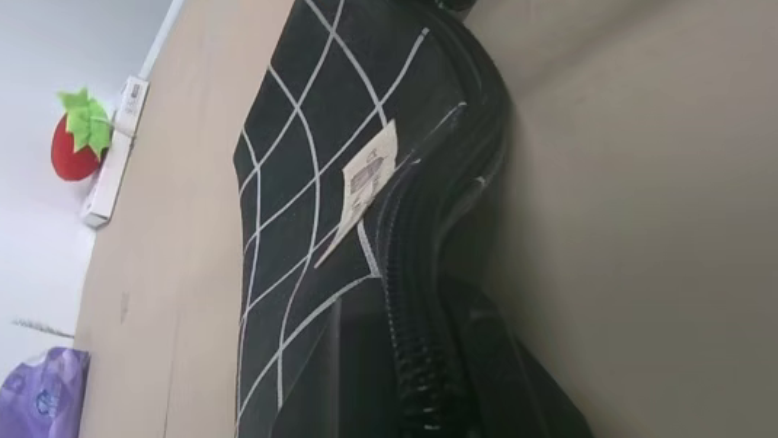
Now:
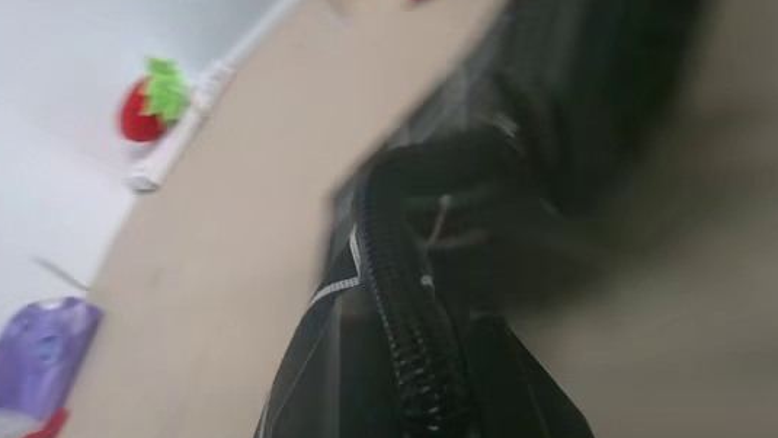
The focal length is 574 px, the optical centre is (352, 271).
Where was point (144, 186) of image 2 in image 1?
[97, 222]
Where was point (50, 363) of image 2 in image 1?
[50, 416]
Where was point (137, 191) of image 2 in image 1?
[93, 228]
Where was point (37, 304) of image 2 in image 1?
[24, 364]
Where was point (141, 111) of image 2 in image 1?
[74, 148]
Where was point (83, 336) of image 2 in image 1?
[77, 382]
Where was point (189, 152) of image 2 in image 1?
[128, 174]
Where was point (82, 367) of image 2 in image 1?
[83, 411]
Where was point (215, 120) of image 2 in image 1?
[143, 135]
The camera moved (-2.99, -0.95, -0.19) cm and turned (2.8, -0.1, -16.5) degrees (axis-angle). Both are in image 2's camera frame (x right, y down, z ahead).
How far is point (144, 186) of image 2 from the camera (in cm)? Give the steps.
Same point in image 1: (97, 222)
Lens distortion: small
With the camera's turn undone = (97, 222) rotated by (-2.8, 0.1, 16.5) degrees = (120, 180)
Disparity in x = 120 − 144 = -24 px
Pixels from centre = 120 − 352 = -232 px
Depth = (focal length × move right − pixels from centre × move ahead) / disparity = (574 × (-2.99) − (-232) × (-0.19)) / (-24) = (-1716.26 − 44.08) / (-24) = -1760.34 / (-24) = 73.3 cm
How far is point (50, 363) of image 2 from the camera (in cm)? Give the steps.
Same point in image 1: (50, 416)
Lens distortion: small
With the camera's turn undone = (50, 416) rotated by (-2.8, 0.1, 16.5) degrees = (15, 353)
Disparity in x = 15 − 50 = -35 px
Pixels from centre = 15 − 352 = -337 px
Depth = (focal length × move right − pixels from centre × move ahead) / disparity = (574 × (-2.99) − (-337) × (-0.19)) / (-35) = (-1716.26 − 64.03) / (-35) = -1780.29 / (-35) = 50.9 cm
